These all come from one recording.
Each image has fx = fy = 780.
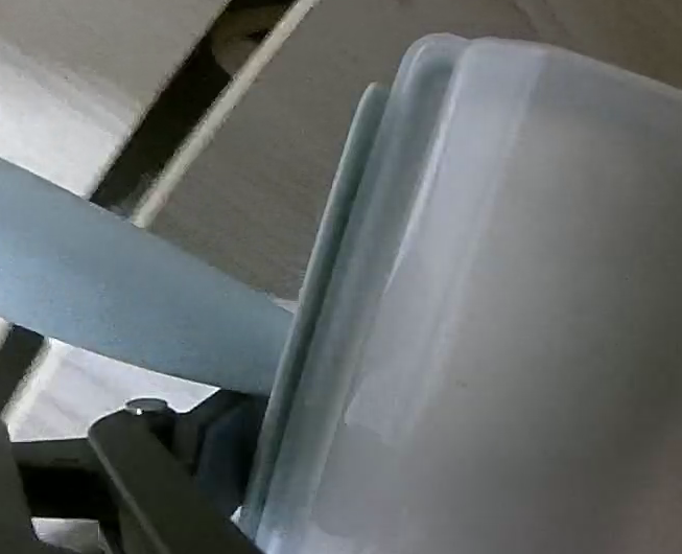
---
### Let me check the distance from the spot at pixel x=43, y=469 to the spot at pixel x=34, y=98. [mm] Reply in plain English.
Approximately 237 millimeters.

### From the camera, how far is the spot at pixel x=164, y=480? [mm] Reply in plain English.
It's roughly 81 millimeters from the lens.

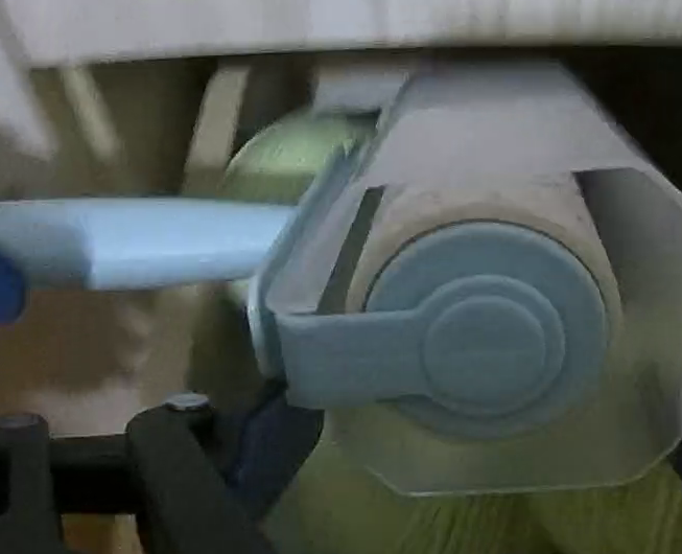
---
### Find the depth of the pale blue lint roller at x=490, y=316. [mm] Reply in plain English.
Its depth is about 92 millimeters.

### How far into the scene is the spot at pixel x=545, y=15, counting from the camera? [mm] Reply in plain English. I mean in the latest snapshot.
Close to 177 millimeters.

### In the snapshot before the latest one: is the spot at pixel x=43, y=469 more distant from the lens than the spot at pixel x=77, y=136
no

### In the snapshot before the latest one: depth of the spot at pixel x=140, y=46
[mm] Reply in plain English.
293 millimeters.

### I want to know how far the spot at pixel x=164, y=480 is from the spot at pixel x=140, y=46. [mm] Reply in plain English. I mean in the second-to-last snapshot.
Around 247 millimeters, point to point.

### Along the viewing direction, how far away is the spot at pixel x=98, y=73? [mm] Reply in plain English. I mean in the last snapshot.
The camera is 215 millimeters from the spot at pixel x=98, y=73.

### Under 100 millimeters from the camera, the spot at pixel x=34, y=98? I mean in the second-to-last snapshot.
no

